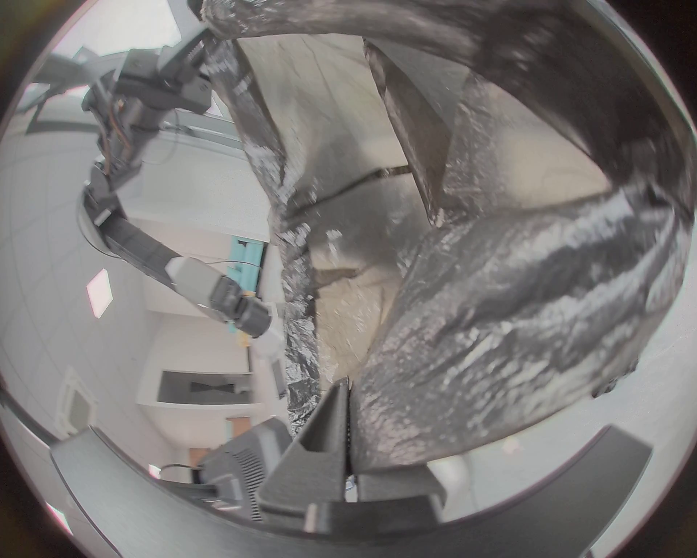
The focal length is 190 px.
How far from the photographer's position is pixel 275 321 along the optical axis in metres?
0.423

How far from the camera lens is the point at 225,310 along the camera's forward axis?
13.77 inches

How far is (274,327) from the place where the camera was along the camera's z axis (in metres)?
0.416
